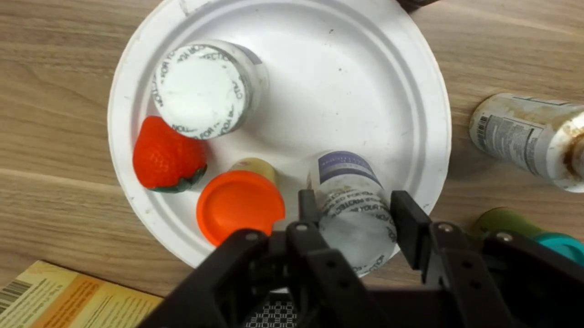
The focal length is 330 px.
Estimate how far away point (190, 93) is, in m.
0.141
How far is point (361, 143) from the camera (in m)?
0.230
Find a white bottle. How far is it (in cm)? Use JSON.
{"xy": [526, 128], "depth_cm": 17.2}
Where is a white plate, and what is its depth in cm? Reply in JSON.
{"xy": [356, 100], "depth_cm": 22.1}
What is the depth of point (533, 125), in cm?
16.9
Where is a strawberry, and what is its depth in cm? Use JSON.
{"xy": [169, 160], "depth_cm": 18.9}
